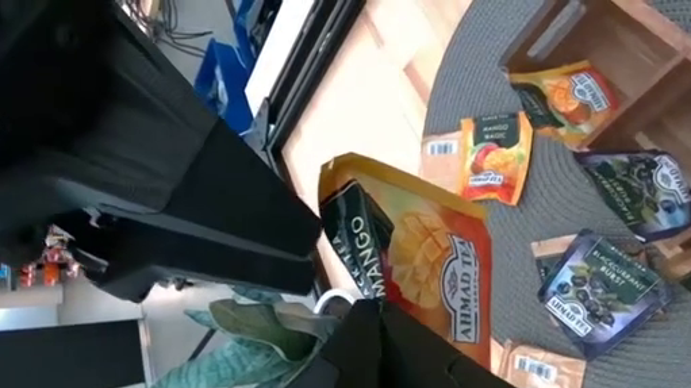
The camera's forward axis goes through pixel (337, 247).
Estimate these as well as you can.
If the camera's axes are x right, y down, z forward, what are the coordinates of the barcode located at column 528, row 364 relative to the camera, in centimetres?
14.9, 9.1, 34.0
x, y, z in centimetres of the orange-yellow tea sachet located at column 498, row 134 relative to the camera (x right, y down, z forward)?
13.5, -9.5, 36.7
